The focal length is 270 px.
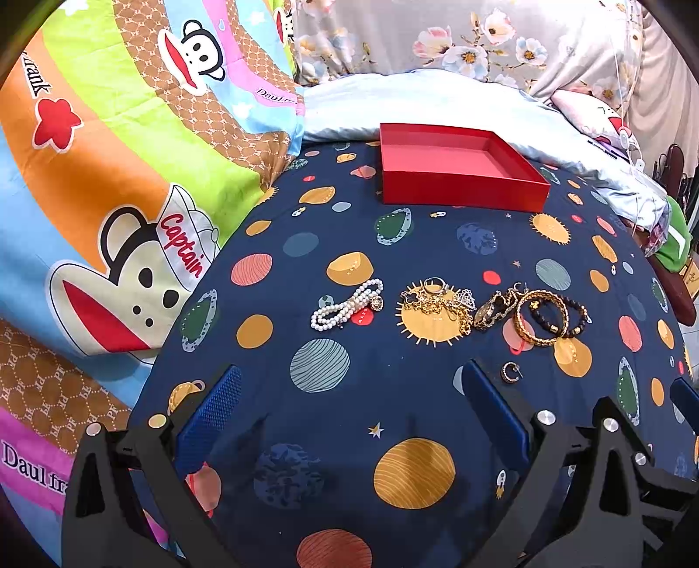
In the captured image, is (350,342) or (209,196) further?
(209,196)

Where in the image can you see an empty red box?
(459, 168)

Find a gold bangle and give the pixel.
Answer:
(540, 319)

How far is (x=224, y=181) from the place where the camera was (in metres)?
0.314

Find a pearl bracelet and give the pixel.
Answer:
(345, 306)

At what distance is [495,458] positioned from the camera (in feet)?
0.455

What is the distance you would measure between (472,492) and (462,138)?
563 mm

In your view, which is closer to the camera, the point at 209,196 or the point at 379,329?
the point at 379,329

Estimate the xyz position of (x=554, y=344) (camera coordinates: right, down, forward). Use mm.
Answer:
(187, 55, 189)

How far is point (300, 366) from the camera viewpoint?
0.659ft

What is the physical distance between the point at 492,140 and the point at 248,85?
57.9 centimetres

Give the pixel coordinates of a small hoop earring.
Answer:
[510, 372]

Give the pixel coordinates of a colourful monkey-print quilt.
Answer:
(109,175)

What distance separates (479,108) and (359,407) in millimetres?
871

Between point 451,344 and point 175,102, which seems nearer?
point 451,344

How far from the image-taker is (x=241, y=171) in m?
0.352

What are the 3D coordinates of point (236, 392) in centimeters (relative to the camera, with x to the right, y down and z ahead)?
(-5.1, 4.8, 10.5)

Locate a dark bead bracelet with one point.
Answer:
(572, 317)

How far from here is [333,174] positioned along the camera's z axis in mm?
413

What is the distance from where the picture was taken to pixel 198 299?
25.6cm

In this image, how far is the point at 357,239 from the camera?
29.7 centimetres

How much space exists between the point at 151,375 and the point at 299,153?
0.477 metres

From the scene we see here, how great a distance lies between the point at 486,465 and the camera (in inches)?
5.37
